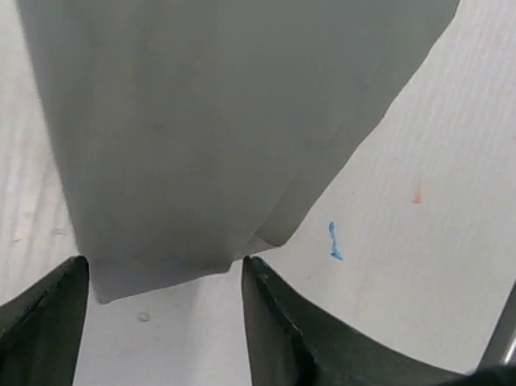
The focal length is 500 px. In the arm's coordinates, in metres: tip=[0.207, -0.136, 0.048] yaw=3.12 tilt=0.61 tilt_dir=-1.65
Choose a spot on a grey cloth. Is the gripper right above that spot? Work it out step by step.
Grey cloth: at (226, 26)
Spot straight below the gripper: (166, 245)
Gap right in the image ≈ 0.020 m
Gap up in the image ≈ 0.071 m
Image right, in the arm's axes = (cos(yaw), sin(yaw)) = (cos(3.12), sin(3.12)) = (-1.000, 0.022)
Image up, in the arm's axes = (-sin(yaw), cos(yaw)) = (-0.022, -1.000)
Move = gap right × image right + gap up × image up = 0.020 × (-1.000, 0.022) + 0.071 × (-0.022, -1.000) = (-0.022, -0.071) m
Target = tip + move = (0.207, -0.136) + (-0.022, -0.071) = (0.185, -0.207) m
Length of the move = √((-0.022)² + (-0.071)²) = 0.074 m
Lined up (within 0.02 m)? 0.074 ≥ 0.02, so no
